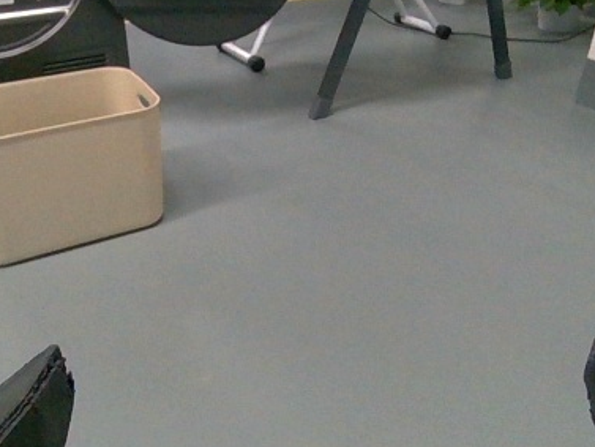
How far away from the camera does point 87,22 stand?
133.7cm

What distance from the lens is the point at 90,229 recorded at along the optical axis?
1081 mm

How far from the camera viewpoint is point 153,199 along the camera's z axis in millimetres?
1115

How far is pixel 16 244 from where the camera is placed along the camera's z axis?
103.2cm
